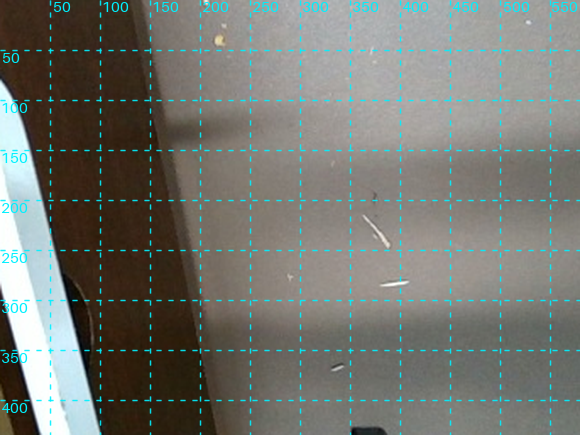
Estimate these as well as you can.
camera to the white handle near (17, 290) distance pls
13.0 cm
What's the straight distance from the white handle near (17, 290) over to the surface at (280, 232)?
16.3 cm
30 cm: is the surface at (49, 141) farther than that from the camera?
No
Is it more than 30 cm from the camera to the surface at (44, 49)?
No
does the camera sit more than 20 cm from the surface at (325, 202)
Yes
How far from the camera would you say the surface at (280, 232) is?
28.5 cm
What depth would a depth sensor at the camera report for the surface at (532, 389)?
28.3 cm
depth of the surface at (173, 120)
27.9 cm
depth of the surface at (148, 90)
27.7 cm
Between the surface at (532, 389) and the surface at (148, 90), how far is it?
20.2 cm
